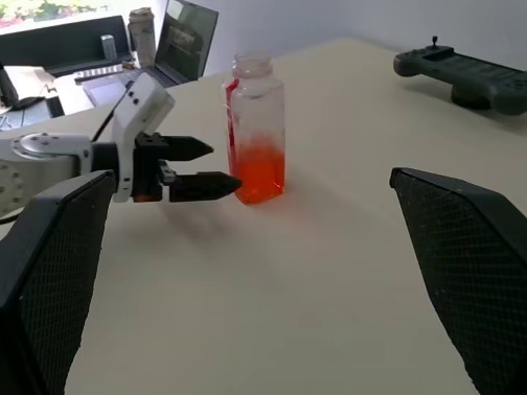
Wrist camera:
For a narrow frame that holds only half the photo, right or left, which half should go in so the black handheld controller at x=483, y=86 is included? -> right
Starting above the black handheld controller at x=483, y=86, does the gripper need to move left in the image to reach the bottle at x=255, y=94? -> yes
